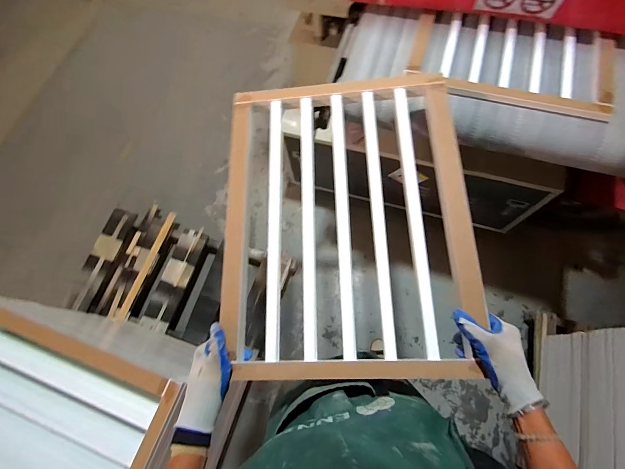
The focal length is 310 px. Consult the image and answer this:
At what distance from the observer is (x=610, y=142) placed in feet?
2.37

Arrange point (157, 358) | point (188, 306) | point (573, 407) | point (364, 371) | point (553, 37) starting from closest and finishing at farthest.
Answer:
point (364, 371), point (553, 37), point (573, 407), point (157, 358), point (188, 306)

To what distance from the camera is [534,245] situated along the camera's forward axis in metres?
1.57

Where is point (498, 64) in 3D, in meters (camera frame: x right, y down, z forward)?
(0.478, -0.435, 0.808)

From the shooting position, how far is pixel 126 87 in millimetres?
2186

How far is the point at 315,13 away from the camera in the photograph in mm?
1028

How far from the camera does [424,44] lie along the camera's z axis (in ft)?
2.81

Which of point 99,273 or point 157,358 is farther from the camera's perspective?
point 99,273

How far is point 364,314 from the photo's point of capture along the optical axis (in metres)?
0.57

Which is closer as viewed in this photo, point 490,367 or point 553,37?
point 490,367

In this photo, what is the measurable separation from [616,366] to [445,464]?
109.8 centimetres

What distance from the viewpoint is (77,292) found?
1685mm

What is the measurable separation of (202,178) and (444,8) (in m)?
1.52

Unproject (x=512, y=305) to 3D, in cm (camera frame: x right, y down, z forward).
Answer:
(95.5, 33.7, 150.1)

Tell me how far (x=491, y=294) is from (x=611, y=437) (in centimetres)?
72.7

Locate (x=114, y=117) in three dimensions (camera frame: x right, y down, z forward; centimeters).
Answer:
(-136.9, -80.8, 217.8)

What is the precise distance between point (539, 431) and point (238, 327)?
477mm

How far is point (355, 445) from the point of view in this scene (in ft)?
0.98

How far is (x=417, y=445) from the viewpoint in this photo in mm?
286

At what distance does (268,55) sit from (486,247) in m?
1.97

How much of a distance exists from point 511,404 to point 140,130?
247.0 cm

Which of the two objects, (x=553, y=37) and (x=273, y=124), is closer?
(x=273, y=124)

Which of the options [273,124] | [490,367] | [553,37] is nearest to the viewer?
[490,367]
